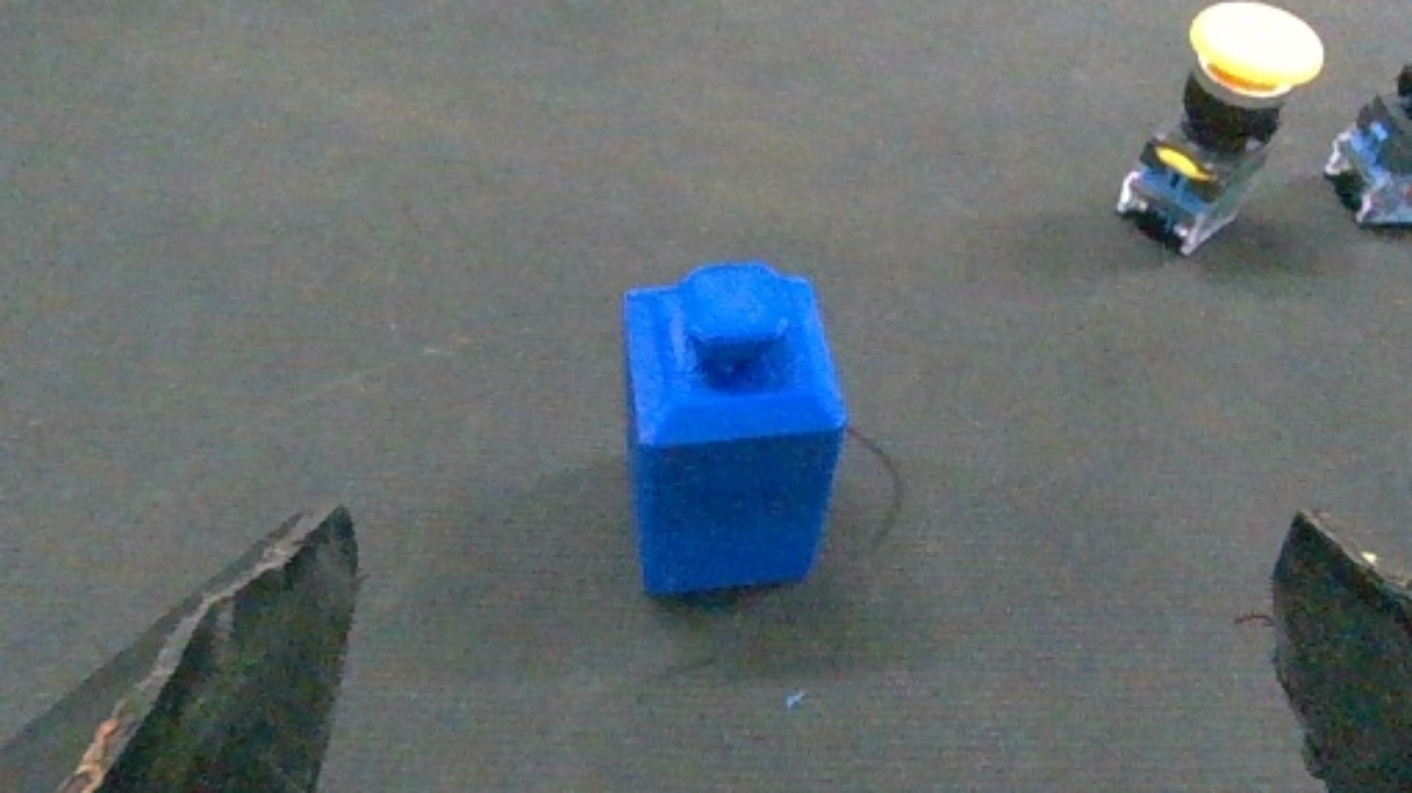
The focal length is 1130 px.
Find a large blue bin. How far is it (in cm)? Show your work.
Pixel: (736, 403)
Edges: (631, 431), (845, 422)
Span in pixels = sqrt((845 - 631)^2 + (431 - 422)^2) = 214 px
Physical span ≈ 4.6 cm
Distance from the camera = focal length * physical span / span in pixels = 1130 * 4.6 / 214 = 24.3 cm
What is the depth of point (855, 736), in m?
0.267
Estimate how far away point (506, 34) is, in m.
0.466
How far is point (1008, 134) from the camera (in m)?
0.432
